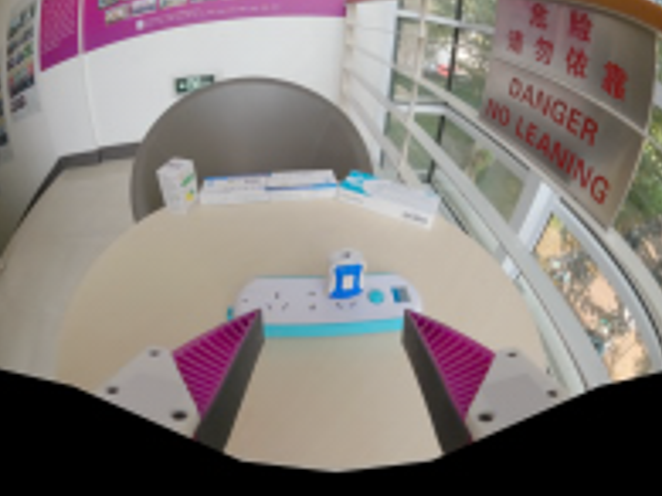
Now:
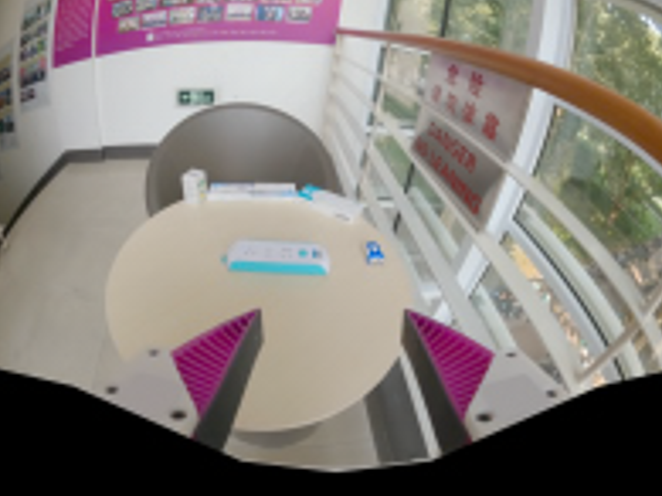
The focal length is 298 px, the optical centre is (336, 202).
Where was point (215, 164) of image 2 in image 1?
[215, 154]
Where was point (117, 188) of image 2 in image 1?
[114, 192]
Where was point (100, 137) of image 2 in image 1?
[94, 138]
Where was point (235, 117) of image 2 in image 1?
[239, 94]
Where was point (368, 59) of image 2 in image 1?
[383, 30]
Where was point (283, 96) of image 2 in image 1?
[292, 76]
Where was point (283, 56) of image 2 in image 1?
[289, 31]
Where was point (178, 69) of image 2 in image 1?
[172, 56]
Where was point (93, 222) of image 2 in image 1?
[89, 232]
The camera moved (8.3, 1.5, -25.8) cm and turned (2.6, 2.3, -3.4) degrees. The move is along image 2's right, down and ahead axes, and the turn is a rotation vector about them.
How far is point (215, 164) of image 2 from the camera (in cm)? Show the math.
Match in image 1: (215, 154)
Lens distortion: too large to triangulate
Depth by eye ≈ 125.4 cm
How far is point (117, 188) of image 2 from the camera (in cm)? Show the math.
Match in image 1: (114, 192)
Lens distortion: too large to triangulate
Depth by eye ≈ 197.2 cm
